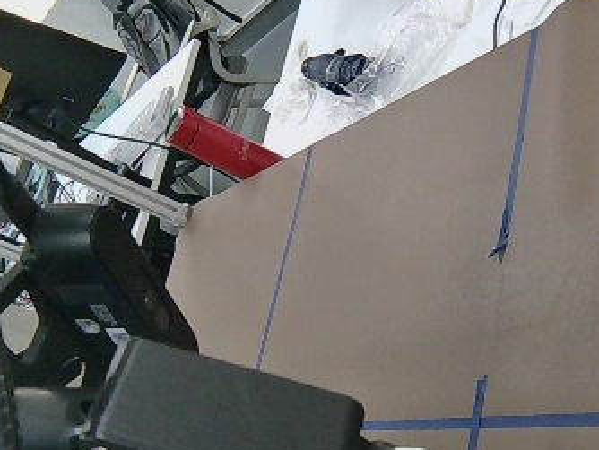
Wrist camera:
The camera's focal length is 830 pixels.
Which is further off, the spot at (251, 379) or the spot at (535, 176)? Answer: the spot at (535, 176)
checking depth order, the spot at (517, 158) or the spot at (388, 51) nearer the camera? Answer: the spot at (517, 158)
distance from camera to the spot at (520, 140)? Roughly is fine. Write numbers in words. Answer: seven hundred eighty-one millimetres
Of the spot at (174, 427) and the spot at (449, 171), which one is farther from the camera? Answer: the spot at (449, 171)
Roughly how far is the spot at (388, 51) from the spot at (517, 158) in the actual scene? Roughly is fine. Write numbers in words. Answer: five hundred thirty-one millimetres
